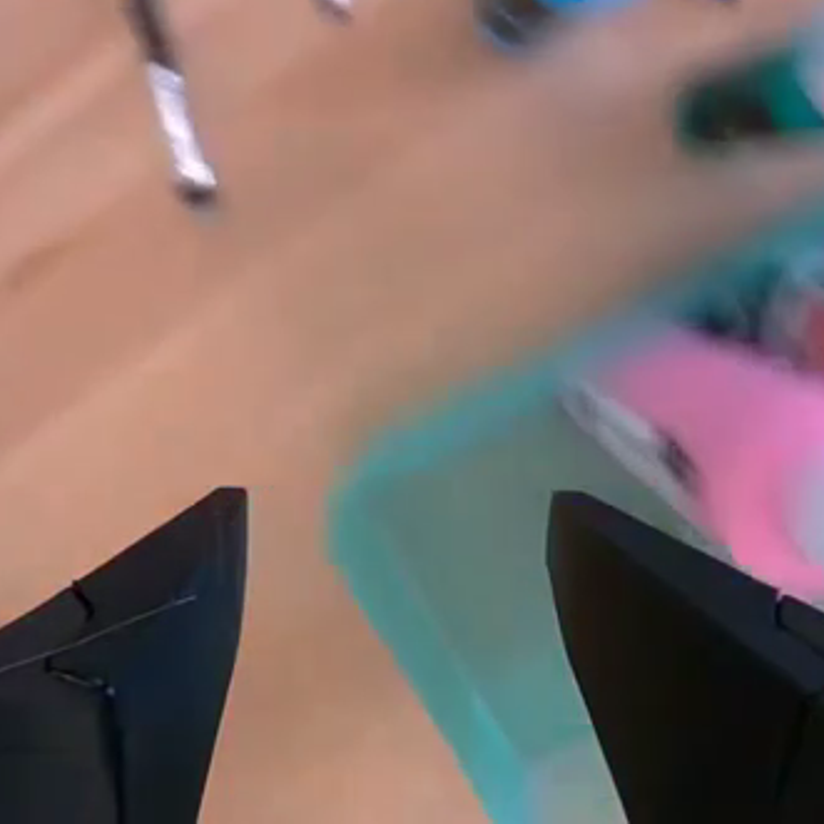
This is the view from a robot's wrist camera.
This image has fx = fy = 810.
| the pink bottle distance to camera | 7.0 inches |
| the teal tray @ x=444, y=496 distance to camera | 12.8 inches |
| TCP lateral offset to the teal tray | right by 1.5 inches |
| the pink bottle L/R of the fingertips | right |
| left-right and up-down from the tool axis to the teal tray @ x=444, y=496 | right by 1.5 inches, down by 3.9 inches |
